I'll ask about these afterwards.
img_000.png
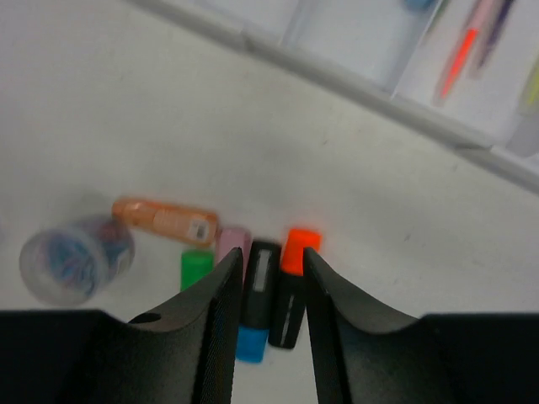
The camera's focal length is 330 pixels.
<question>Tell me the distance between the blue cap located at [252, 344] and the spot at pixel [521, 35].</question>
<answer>about 11.7 inches</answer>
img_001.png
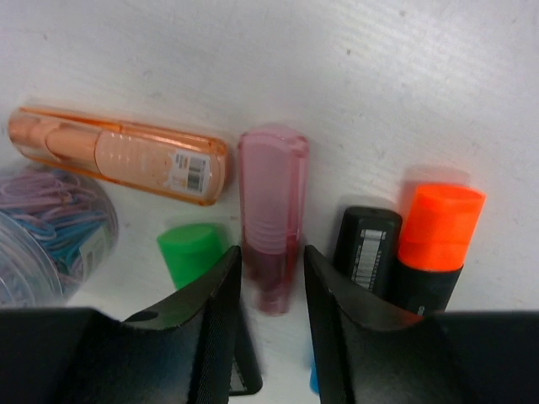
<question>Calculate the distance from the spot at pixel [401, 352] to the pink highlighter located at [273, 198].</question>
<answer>about 3.4 inches</answer>
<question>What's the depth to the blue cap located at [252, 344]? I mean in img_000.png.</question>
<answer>about 10.4 inches</answer>
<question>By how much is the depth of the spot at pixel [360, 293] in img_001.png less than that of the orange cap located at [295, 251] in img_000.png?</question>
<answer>6.3 inches</answer>
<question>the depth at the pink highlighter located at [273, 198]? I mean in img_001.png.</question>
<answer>about 4.9 inches</answer>
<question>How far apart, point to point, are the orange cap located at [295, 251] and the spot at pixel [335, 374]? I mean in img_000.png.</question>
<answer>about 7.3 inches</answer>
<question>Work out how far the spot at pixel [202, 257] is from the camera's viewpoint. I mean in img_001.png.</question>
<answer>about 5.4 inches</answer>
